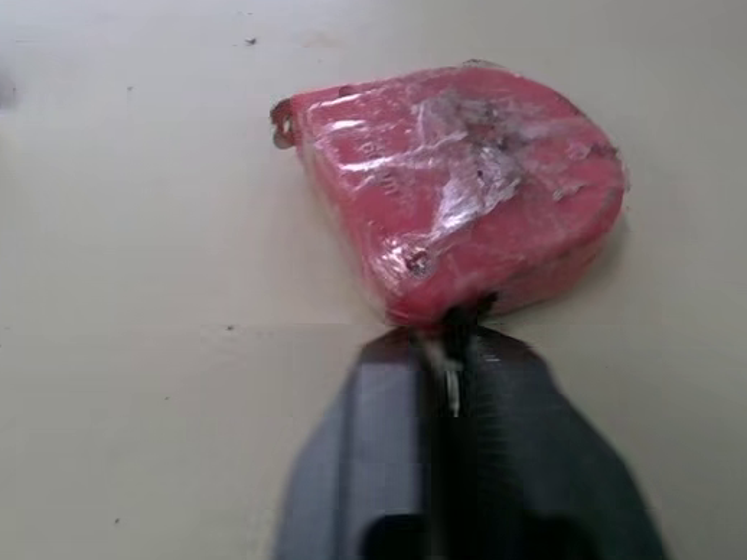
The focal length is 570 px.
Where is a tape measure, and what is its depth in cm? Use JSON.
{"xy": [465, 186], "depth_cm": 9.5}
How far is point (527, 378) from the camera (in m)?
0.080
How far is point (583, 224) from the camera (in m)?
0.093
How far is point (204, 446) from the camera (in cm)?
8.6
